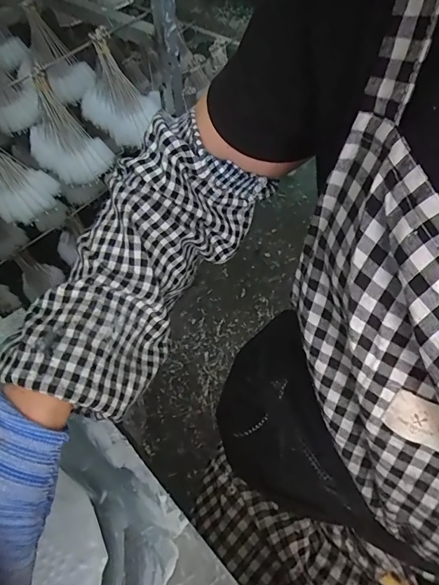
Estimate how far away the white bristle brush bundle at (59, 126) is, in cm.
80.4
